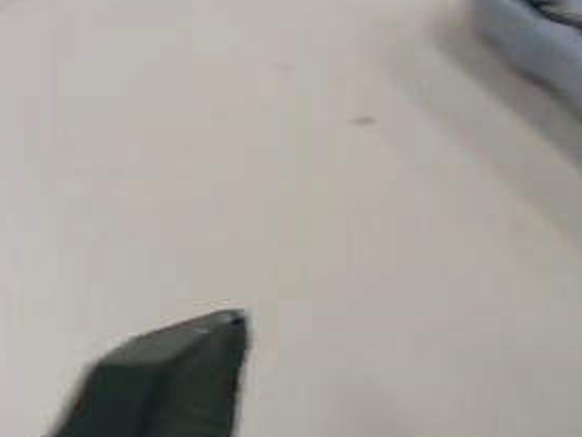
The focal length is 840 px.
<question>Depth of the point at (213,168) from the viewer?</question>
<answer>9.1 inches</answer>
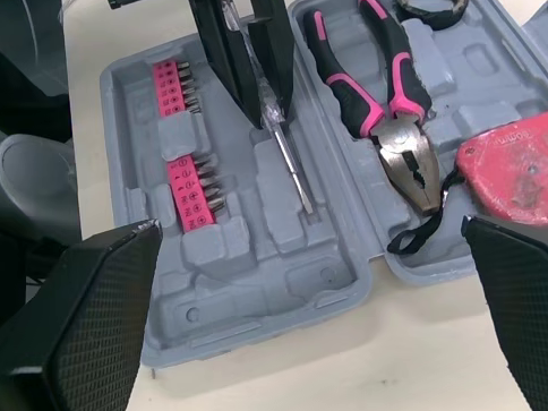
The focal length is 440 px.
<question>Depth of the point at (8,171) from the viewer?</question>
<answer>14.2 inches</answer>
